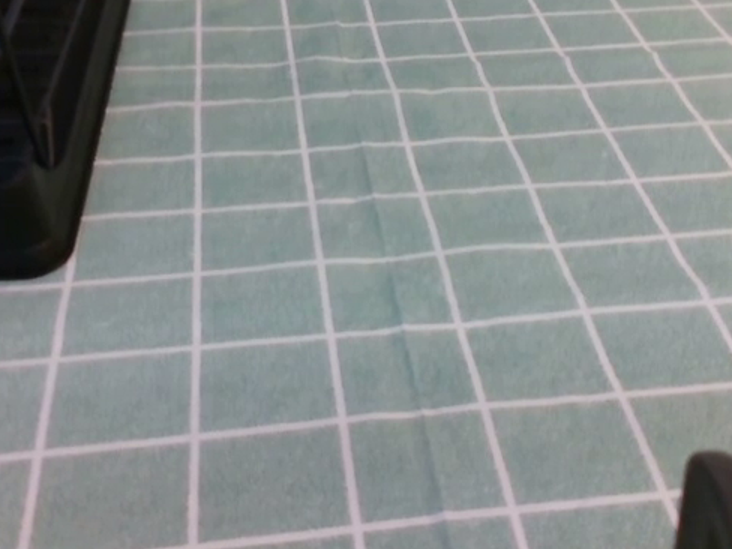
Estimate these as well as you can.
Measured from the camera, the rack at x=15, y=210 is thirty-four centimetres away.
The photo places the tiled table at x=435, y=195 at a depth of forty-one centimetres.
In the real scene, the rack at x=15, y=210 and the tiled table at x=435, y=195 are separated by eighteen centimetres, point to point.
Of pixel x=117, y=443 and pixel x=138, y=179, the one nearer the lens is pixel x=117, y=443.
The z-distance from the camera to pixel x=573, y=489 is thirty centimetres.
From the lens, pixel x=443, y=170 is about forty-two centimetres away.
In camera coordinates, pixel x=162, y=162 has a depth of forty-two centimetres.
